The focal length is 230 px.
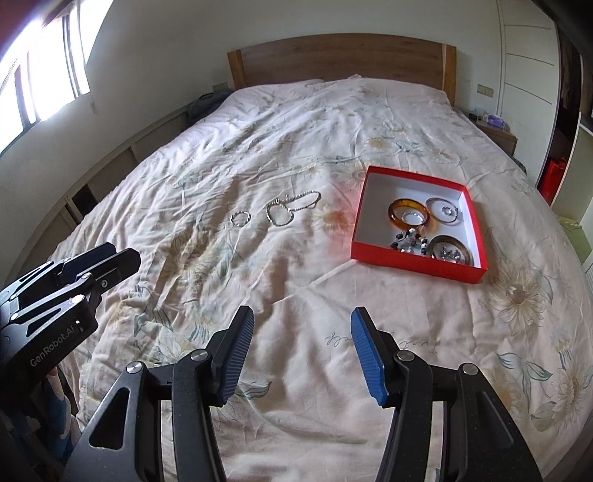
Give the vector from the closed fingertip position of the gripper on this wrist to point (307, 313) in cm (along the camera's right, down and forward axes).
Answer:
(0.6, 4.0, 15.5)

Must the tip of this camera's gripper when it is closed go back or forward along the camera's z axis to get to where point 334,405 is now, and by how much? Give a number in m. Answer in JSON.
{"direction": "forward", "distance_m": 0.069}

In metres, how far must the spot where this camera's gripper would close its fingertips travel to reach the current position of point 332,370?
0.140

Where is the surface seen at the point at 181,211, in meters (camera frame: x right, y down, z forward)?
(-0.269, -0.093, 0.454)

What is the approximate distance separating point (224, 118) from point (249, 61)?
0.926m

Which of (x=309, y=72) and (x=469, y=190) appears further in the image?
(x=309, y=72)

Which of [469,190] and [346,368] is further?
[469,190]

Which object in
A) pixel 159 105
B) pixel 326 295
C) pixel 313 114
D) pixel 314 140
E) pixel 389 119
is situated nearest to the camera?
pixel 326 295

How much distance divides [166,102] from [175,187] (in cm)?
159.5

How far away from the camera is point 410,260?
0.916 ft

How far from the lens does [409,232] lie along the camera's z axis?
1.073 ft

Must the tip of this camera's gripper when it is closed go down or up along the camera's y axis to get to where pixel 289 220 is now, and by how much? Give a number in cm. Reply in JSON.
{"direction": "up", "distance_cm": 9.3}

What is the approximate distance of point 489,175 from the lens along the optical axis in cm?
41.7

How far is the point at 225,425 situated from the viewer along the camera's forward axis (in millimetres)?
183

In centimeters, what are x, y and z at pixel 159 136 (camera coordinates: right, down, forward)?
(-116.5, -94.8, 141.6)

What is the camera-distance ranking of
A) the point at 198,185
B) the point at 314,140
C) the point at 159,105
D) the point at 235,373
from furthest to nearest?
the point at 159,105 > the point at 314,140 > the point at 198,185 > the point at 235,373

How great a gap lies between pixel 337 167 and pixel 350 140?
7.38 inches

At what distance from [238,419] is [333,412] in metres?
0.101

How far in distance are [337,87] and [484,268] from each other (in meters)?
1.352

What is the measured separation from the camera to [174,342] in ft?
0.800

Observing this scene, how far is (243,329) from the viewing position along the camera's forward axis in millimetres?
100

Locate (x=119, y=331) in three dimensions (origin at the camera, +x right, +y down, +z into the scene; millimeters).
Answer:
(-255, 110, 230)

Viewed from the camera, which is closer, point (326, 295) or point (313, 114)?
point (326, 295)

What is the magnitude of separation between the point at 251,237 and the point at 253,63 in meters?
1.906

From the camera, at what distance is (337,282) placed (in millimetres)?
308

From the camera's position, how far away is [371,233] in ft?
1.140

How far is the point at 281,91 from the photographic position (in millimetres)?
1224
